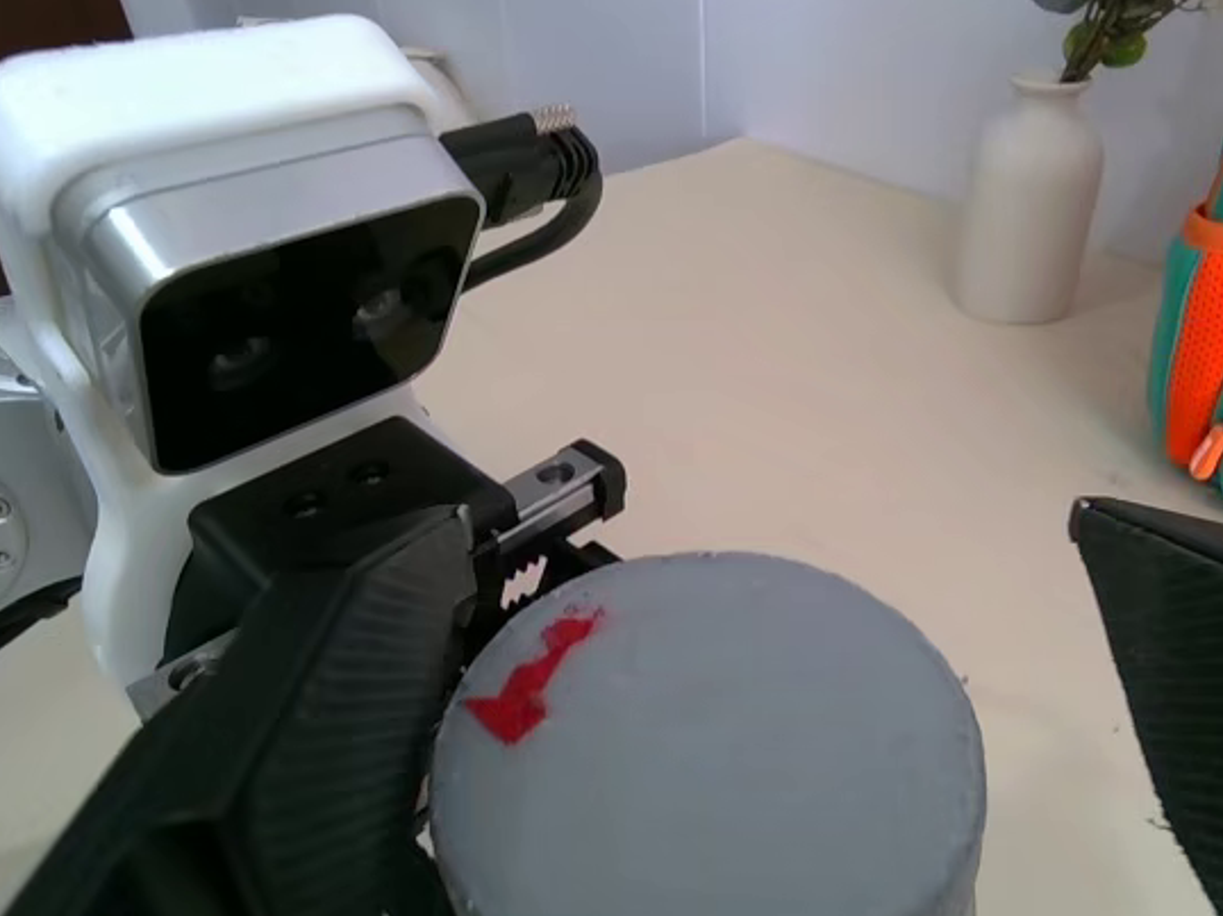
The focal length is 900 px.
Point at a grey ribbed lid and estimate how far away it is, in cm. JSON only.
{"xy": [733, 817], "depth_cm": 7.5}
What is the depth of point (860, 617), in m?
0.09
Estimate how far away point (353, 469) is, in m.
0.14
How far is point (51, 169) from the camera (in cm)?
8.8
